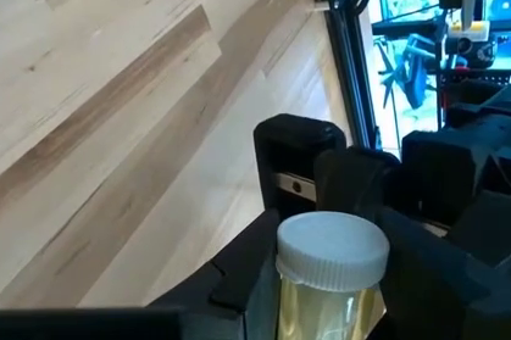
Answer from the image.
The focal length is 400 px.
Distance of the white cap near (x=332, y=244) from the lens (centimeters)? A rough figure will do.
Estimated at 9cm.

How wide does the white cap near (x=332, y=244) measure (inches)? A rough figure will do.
I'd put it at 1in.

